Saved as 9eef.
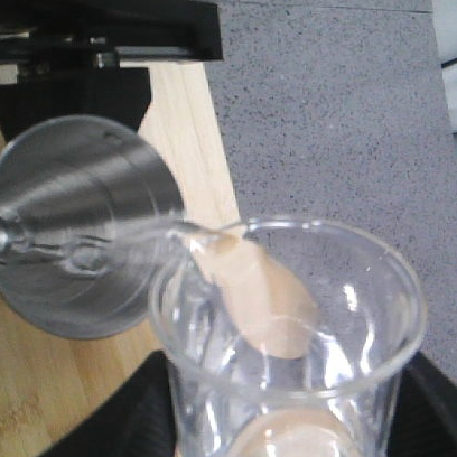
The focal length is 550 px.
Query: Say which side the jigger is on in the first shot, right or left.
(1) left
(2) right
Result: (1)
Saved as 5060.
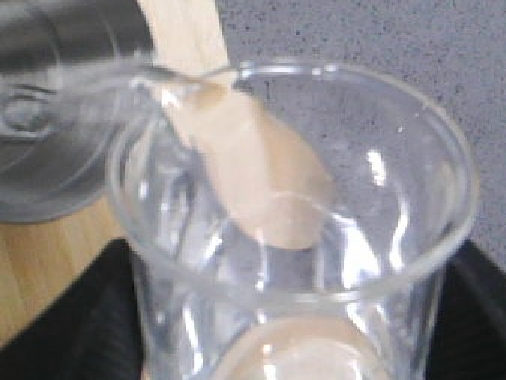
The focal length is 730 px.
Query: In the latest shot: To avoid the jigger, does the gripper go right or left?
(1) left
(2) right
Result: (2)
